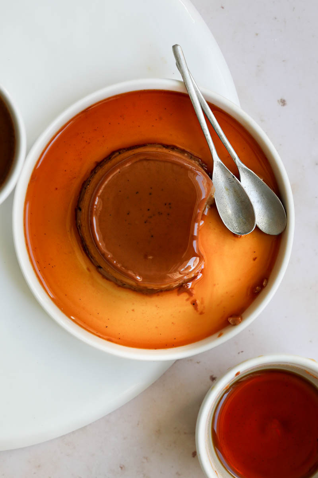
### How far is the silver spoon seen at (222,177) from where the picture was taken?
Roughly 15.1 inches

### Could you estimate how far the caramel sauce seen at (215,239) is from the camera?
Roughly 15.4 inches

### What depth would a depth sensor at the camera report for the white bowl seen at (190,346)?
Roughly 15.3 inches

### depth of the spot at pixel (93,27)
Roughly 15.4 inches

